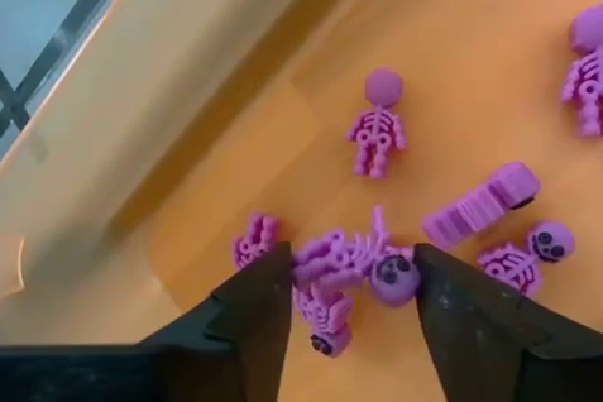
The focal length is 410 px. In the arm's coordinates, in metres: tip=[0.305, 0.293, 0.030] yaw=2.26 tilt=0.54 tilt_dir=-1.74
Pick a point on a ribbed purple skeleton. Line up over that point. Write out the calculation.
Ribbed purple skeleton: at (345, 262)
Where the gripper would land: (364, 257)
Offset right in the picture ~ -0.005 m
Offset up in the picture ~ -0.001 m
Picture right, in the arm's axes = (cos(yaw), sin(yaw)) = (cos(2.26), sin(2.26)) = (-0.636, 0.772)
Picture up, in the arm's axes = (-sin(yaw), cos(yaw)) = (-0.772, -0.636)
Move = offset right * picture right + offset up * picture up = -0.005 * (-0.636, 0.772) + (-0.001) * (-0.772, -0.636) = (0.004, -0.003) m
Goal = tip + move = (0.305, 0.293) + (0.004, -0.003) = (0.309, 0.290) m
Distance to move = sqrt(0.004**2 + (-0.003)**2) = 0.005 m
Lined up before moving (within 0.02 m)? 0.005 < 0.02, so yes
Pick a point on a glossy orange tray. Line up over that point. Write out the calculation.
Glossy orange tray: at (73, 199)
Where the gripper would land: (364, 257)
Offset right in the picture ~ -0.099 m
Offset up in the picture ~ 0.018 m
Picture right, in the arm's axes = (cos(yaw), sin(yaw)) = (cos(2.26), sin(2.26)) = (-0.636, 0.772)
Picture up, in the arm's axes = (-sin(yaw), cos(yaw)) = (-0.772, -0.636)
Move = offset right * picture right + offset up * picture up = -0.099 * (-0.636, 0.772) + 0.018 * (-0.772, -0.636) = (0.049, -0.088) m
Goal = tip + move = (0.305, 0.293) + (0.049, -0.088) = (0.354, 0.205) m
Distance to move = sqrt(0.049**2 + (-0.088)**2) = 0.101 m
Lined up before moving (within 0.02 m)? 0.101 >= 0.02, so no
